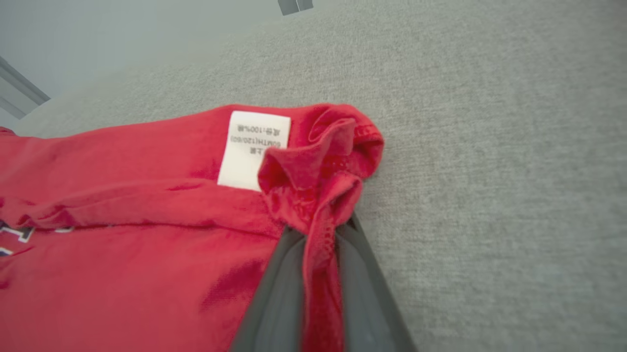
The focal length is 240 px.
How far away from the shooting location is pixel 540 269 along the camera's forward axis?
6.9cm

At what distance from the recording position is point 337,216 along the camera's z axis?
80 millimetres

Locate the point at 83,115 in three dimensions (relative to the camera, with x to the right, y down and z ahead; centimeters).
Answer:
(-24.8, -6.5, 25.1)

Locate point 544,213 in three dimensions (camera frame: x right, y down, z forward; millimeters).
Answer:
(75, 13, 76)

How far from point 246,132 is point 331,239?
0.186 ft

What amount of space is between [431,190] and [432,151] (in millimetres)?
19

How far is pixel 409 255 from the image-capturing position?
82mm

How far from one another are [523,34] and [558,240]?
0.389 feet

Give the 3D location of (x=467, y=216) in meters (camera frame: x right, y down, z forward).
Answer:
(0.053, 0.014, 0.083)

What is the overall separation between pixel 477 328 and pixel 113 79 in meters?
0.42

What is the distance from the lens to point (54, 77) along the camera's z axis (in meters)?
0.80

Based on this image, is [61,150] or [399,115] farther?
[61,150]

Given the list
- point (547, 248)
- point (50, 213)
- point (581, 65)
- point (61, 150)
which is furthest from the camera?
point (61, 150)

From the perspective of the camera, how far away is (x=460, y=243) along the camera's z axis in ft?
0.26

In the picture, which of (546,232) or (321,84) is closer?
(546,232)

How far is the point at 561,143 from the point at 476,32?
9.0cm

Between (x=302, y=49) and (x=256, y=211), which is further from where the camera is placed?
(x=302, y=49)

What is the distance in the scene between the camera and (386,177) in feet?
0.33

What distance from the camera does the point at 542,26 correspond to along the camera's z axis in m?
0.13

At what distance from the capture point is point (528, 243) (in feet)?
0.24

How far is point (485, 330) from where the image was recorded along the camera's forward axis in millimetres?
66

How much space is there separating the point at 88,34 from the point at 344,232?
38.05 inches

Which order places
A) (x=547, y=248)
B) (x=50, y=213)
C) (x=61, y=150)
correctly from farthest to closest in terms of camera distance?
(x=61, y=150)
(x=50, y=213)
(x=547, y=248)
